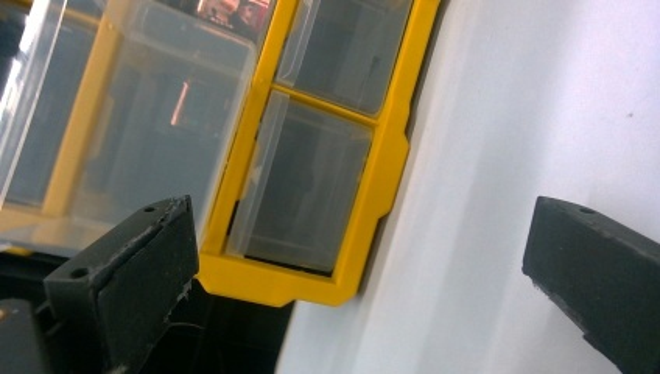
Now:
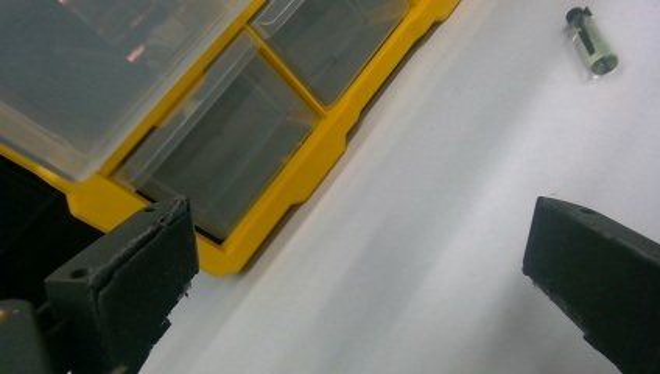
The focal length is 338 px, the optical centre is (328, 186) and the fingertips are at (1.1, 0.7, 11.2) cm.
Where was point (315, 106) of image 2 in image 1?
[364, 121]
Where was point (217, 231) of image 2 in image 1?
[323, 266]
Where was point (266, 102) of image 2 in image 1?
[331, 132]
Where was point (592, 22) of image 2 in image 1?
out of view
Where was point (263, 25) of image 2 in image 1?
[285, 77]
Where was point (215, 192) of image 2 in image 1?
[316, 228]
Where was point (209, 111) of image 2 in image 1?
[273, 168]
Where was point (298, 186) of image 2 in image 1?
[377, 198]
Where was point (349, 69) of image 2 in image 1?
[385, 67]
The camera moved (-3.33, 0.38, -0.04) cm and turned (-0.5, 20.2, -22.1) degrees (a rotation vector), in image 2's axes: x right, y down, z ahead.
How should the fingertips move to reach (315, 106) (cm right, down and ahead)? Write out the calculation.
In image 1: (364, 121)
Lens distortion: small
With the camera's turn undone = (364, 121) rotated by (0.5, -20.2, 22.1) degrees = (269, 113)
Disparity in x = 269 − 315 = -46 px
Pixels from centre = 269 − 328 = -59 px
Depth = (focal length × move right − pixels from centre × move ahead) / disparity = (338 × (-3.33) − (-59) × (-0.04)) / (-46) = (-1125.54 − 2.36) / (-46) = -1127.9 / (-46) = 24.5 cm
Right of the camera = (x − centre x) × depth / focal length = (315 − 328) × 24.5 / 338 = -0.9 cm
Down from the camera = (y − centre y) × depth / focal length = (106 − 186) × 24.5 / 338 = -5.8 cm
Offset = (right, down, depth) − fingertips = (-0.9, -5.8, 24.5) − (1.1, 0.7, 11.2) = (-2.0, -6.5, 13.3) cm
Between the fingers? no
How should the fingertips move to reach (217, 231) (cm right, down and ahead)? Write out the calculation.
In image 1: (323, 266)
Lens distortion: small
With the camera's turn undone = (323, 266) rotated by (0.5, -20.2, 22.1) degrees = (168, 237)
Disparity in x = 168 − 217 = -49 px
Pixels from centre = 168 − 328 = -160 px
Depth = (focal length × move right − pixels from centre × move ahead) / disparity = (338 × (-3.33) − (-160) × (-0.04)) / (-49) = (-1125.54 − 6.4) / (-49) = -1131.94 / (-49) = 23.1 cm
Right of the camera = (x − centre x) × depth / focal length = (217 − 328) × 23.1 / 338 = -7.6 cm
Down from the camera = (y − centre y) × depth / focal length = (231 − 186) × 23.1 / 338 = 3.1 cm
Offset = (right, down, depth) − fingertips = (-7.6, 3.1, 23.1) − (1.1, 0.7, 11.2) = (-8.7, 2.4, 11.9) cm
Between the fingers? no
